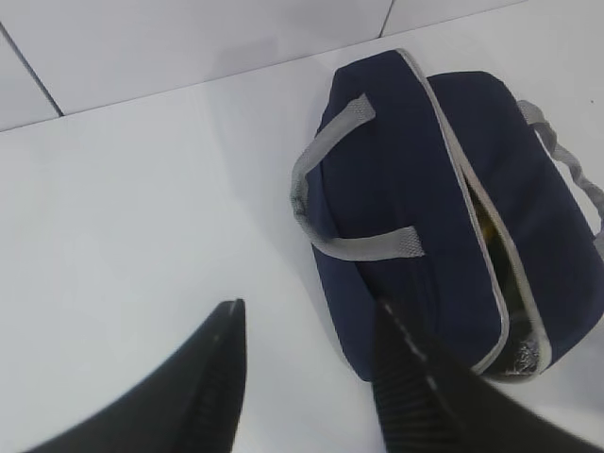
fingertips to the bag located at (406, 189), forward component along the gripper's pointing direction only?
~16.0 centimetres
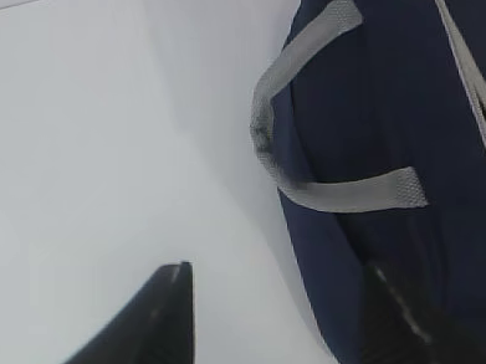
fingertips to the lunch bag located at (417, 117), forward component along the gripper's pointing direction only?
~15.4 centimetres
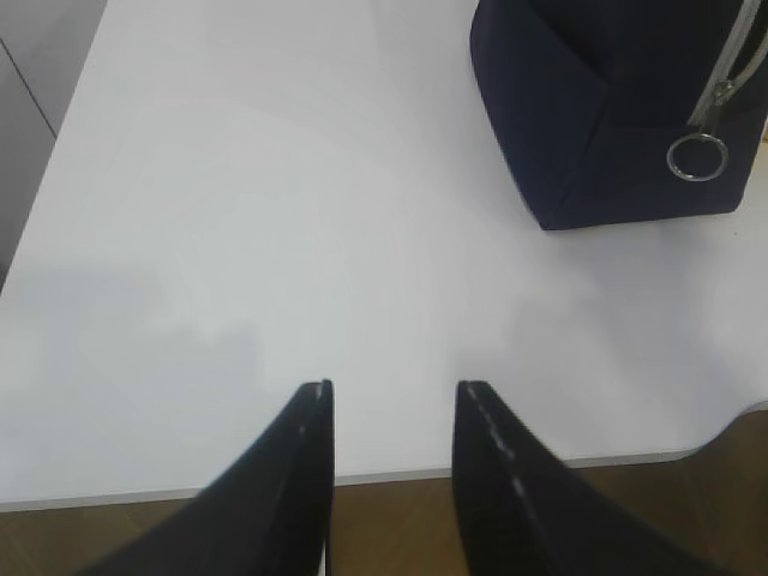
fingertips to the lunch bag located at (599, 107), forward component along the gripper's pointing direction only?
~23.5 centimetres
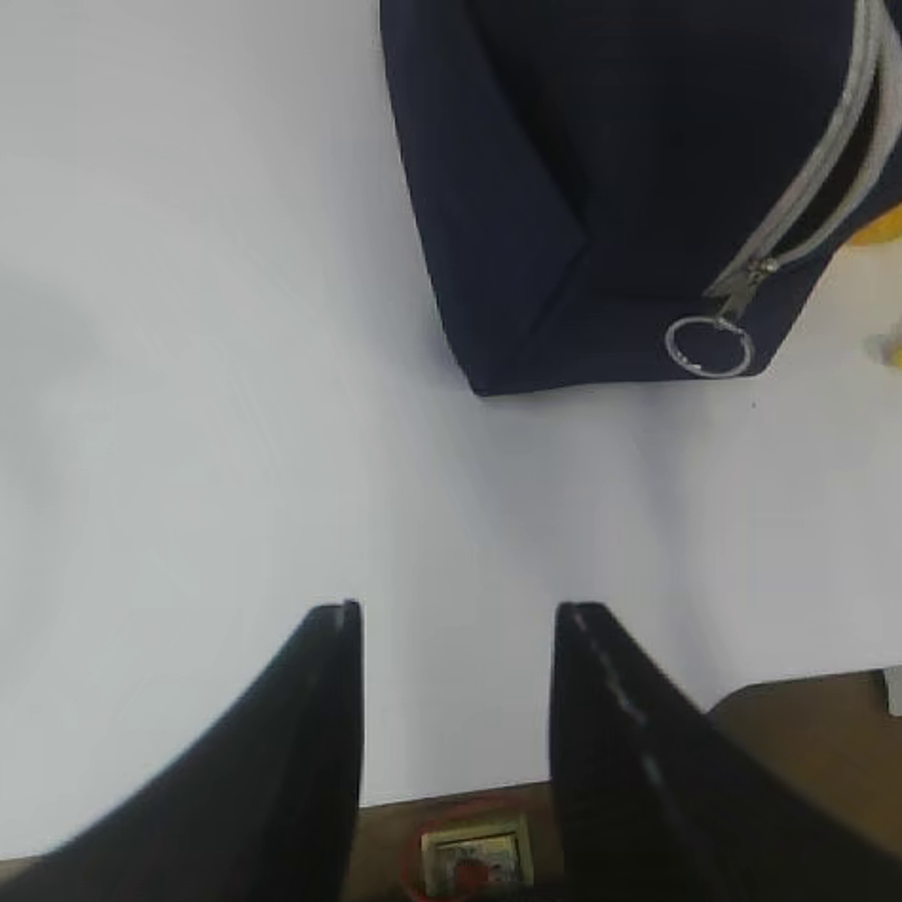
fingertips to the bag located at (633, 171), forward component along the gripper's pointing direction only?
~17.7 centimetres
